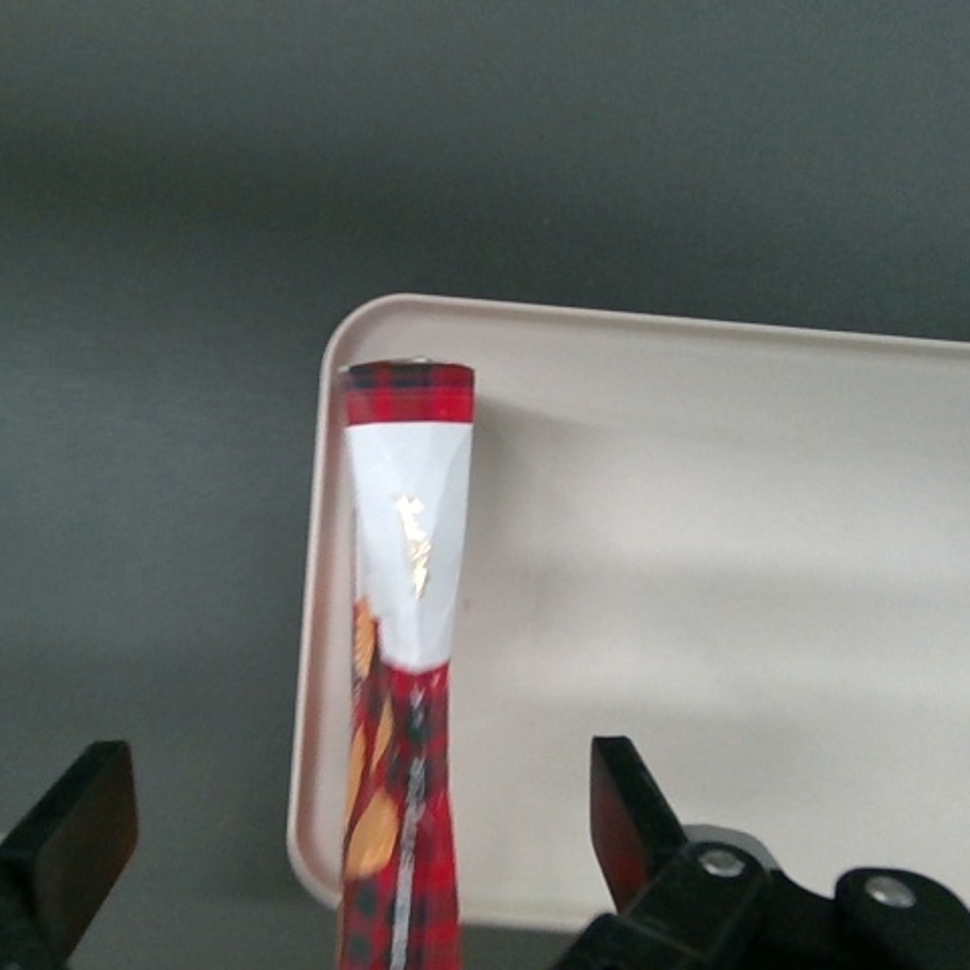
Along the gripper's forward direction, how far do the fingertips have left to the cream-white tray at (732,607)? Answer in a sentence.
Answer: To be level with the cream-white tray at (732,607), the gripper must still advance 172 mm.
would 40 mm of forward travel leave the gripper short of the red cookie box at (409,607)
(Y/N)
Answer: Y
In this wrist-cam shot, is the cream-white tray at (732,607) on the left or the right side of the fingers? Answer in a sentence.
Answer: In the photo, the cream-white tray at (732,607) is found to the right of the gripper.
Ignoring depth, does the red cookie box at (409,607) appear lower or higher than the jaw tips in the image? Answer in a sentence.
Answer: The red cookie box at (409,607) is higher in the image.
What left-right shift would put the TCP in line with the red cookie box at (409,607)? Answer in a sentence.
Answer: Measured left/right from the fingertips, the red cookie box at (409,607) sits 11 mm right.
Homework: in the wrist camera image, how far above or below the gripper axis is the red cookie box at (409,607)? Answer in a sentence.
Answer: To bring the jaws onto the red cookie box at (409,607) vertically in the wrist view, the gripper should travel 7 mm up.
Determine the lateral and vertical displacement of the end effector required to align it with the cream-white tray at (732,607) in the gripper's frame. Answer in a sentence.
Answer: To line the gripper up with the cream-white tray at (732,607) in its own frame, it should move 151 mm right and 25 mm down.
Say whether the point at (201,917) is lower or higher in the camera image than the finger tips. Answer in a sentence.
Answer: The point at (201,917) is lower in the camera image.
